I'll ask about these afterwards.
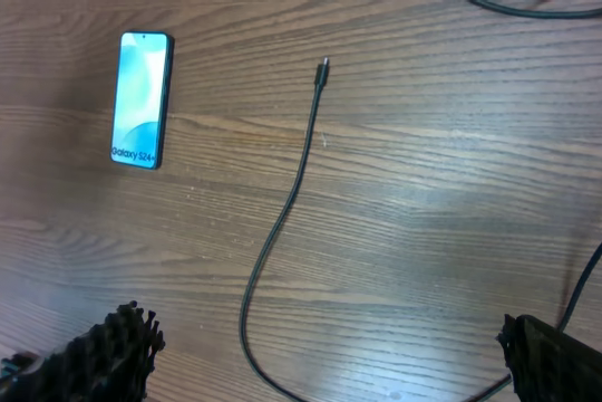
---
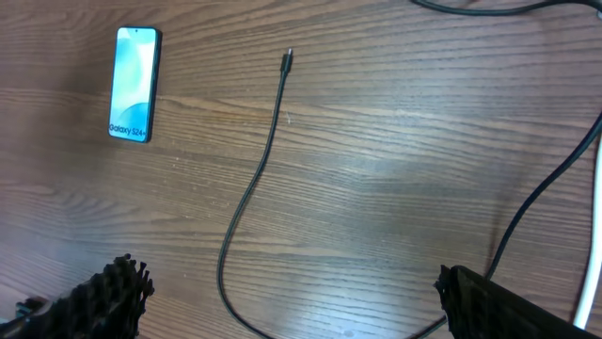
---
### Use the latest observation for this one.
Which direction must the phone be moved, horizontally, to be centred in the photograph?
Right

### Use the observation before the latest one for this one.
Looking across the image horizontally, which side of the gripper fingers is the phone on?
Left

